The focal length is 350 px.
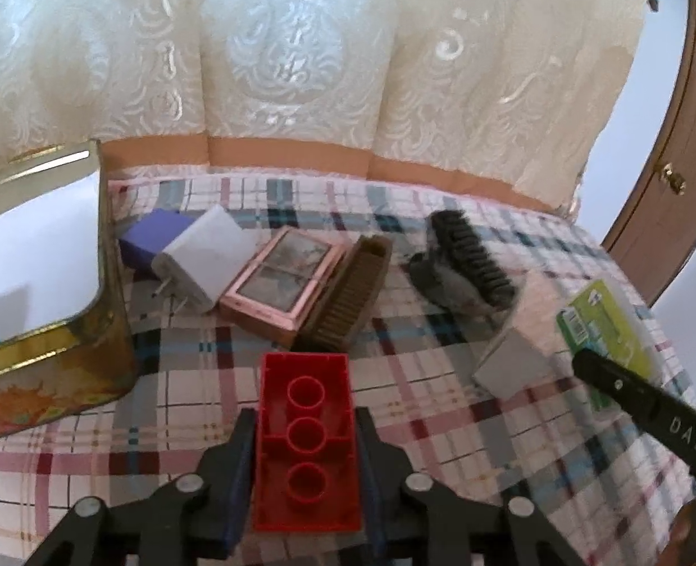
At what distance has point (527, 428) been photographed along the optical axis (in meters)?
0.16

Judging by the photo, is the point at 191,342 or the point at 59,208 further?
the point at 59,208

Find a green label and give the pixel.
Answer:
(605, 324)

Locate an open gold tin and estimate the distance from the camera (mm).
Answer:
(32, 391), 83 mm

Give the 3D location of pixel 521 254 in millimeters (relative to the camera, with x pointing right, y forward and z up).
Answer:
(172, 310, 32)

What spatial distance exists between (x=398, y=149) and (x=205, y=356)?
10.55 inches

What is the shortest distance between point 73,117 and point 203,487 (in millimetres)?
307

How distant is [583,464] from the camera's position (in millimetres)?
151

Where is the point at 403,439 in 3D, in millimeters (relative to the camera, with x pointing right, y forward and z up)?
(26, 140, -69)

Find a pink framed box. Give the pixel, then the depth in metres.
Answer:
(280, 284), 0.170 metres

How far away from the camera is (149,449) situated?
0.10 meters

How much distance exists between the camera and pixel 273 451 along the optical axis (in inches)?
3.74

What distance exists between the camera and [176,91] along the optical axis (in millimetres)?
213

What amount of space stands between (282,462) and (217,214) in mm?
131

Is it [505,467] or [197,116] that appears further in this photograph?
[197,116]

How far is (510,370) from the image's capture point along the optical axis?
0.509ft

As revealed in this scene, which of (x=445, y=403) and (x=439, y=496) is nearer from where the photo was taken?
(x=439, y=496)

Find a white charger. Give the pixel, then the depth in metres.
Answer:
(207, 262), 0.157 metres

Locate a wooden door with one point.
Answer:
(695, 172)

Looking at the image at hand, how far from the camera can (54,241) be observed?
0.542ft

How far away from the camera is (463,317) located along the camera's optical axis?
0.21 m

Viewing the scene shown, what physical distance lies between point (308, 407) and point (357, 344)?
0.07 meters

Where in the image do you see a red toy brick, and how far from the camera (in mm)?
(308,442), 101 mm
